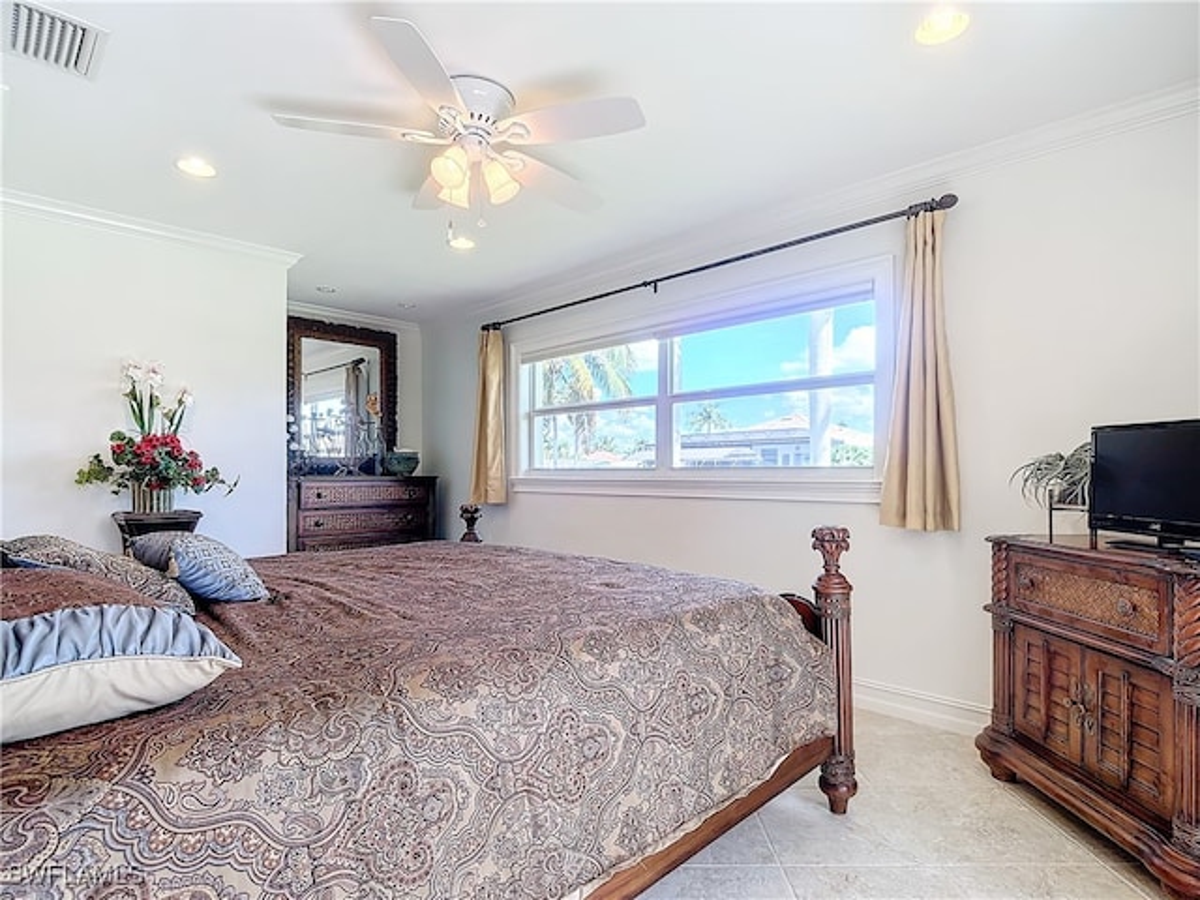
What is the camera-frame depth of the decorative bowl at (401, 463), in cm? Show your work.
Edge pixels: (382, 463), (420, 463)
Real size across the line of sight ≈ 33.0 cm
Apparent size = 420 - 382 = 38 px
Focal length ≈ 620 px
Depth = focal length · real size / apparent size = 620 · 33.0 / 38 = 538.4 cm
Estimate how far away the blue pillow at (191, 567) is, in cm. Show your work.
Edge pixels: (150, 533), (258, 601)
Real size across the line of sight ≈ 35.5 cm
Apparent size = √((258 - 150)² + (601 - 533)²) = 128 px
Depth = focal length · real size / apparent size = 620 · 35.5 / 128 = 172.0 cm
